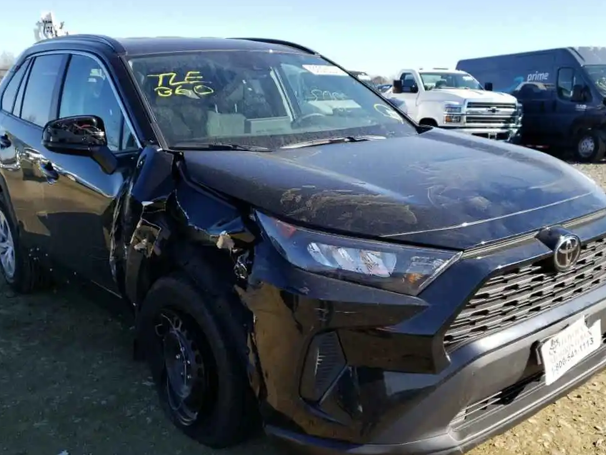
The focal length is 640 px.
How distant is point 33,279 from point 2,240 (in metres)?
0.54

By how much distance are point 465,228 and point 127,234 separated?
1629 mm

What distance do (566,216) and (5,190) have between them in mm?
3905

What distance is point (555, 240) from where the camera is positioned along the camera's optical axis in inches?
94.4

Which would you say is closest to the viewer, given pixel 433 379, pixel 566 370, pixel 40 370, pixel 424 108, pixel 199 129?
pixel 433 379

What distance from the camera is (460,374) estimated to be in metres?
2.14

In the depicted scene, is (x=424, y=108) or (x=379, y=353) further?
(x=424, y=108)

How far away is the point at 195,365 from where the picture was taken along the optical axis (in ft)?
8.94

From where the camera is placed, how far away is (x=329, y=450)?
219 cm

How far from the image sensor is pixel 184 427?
2932mm

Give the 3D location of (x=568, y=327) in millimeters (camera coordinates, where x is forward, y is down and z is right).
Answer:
(2513, 398, 1052)

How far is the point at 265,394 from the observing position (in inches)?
92.7

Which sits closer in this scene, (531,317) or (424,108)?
(531,317)

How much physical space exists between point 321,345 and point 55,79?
2897mm

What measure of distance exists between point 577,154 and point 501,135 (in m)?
1.99

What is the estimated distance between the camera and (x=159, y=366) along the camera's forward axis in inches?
122

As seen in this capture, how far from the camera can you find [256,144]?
316cm

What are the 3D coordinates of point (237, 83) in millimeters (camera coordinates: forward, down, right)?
(3560, -788, -357)

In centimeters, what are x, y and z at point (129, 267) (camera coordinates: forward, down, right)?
(310, 19, -84)

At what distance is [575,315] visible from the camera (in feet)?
8.36

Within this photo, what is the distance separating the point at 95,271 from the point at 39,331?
1.18 meters

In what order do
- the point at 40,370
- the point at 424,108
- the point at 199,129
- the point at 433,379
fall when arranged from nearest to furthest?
1. the point at 433,379
2. the point at 199,129
3. the point at 40,370
4. the point at 424,108
